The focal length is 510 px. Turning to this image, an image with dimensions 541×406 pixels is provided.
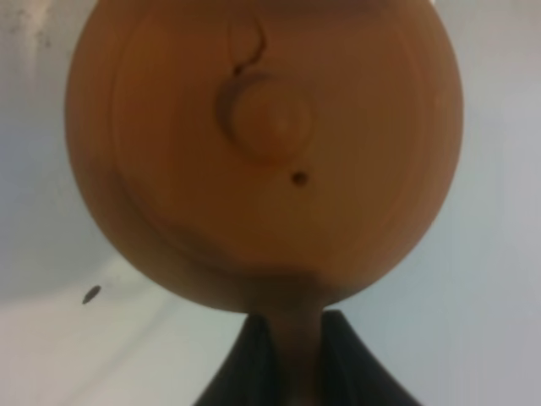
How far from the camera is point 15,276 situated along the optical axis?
19.8 centimetres

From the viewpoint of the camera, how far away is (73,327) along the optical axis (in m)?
0.239

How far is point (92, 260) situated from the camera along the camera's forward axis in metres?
0.228

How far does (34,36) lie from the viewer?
156mm

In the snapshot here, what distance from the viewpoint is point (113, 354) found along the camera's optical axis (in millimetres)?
276

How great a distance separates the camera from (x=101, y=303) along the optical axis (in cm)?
24.7

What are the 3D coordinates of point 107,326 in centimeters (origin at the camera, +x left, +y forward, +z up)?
(8.1, 26.0, -6.0)

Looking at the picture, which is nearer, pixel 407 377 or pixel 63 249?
pixel 63 249

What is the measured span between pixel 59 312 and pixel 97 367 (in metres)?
0.057

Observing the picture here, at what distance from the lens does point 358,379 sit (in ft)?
0.282

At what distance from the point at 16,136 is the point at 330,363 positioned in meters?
0.131

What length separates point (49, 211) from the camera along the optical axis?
0.646 feet

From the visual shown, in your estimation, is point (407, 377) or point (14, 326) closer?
point (14, 326)

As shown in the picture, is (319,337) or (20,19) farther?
(20,19)

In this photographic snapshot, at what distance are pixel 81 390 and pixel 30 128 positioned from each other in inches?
6.11

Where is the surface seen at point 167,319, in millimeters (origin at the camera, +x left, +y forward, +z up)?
(59, 299, -66)

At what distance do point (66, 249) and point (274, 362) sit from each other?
0.459 ft
